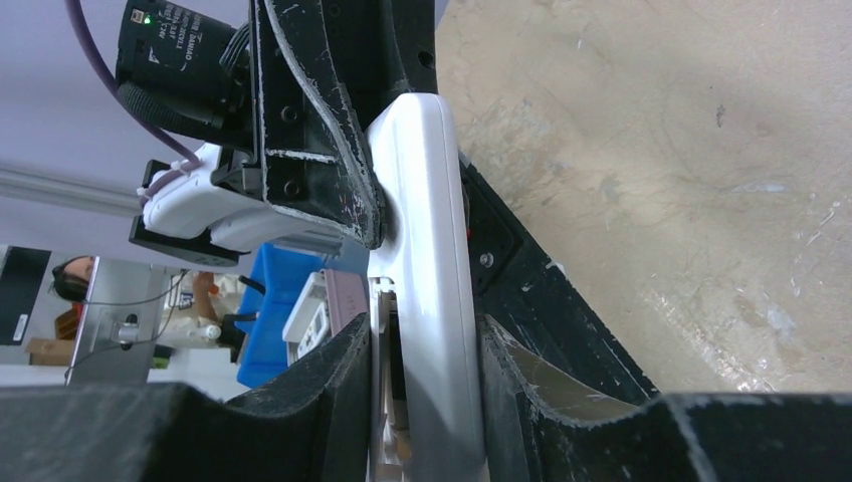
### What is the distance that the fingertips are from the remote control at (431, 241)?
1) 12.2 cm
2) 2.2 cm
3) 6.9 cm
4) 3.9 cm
4)

